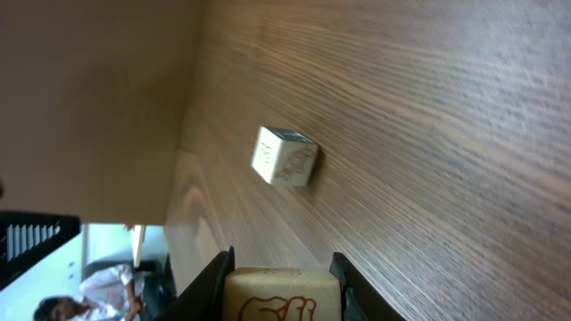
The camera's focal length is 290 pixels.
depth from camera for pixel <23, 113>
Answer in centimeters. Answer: Depth: 43.9 centimetres.
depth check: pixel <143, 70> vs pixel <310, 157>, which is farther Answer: Pixel <143, 70> is farther.
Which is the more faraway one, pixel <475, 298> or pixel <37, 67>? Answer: I'd go with pixel <37, 67>.
